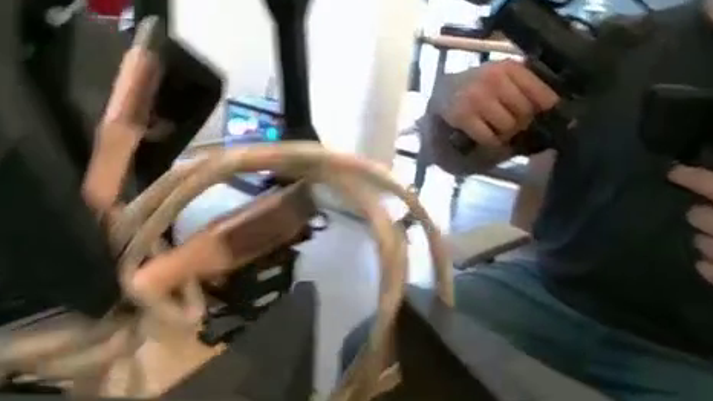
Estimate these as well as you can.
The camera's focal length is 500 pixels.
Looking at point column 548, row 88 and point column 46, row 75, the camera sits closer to point column 46, row 75.
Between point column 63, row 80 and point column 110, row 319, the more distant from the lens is point column 63, row 80.
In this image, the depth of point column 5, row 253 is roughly 4 in.
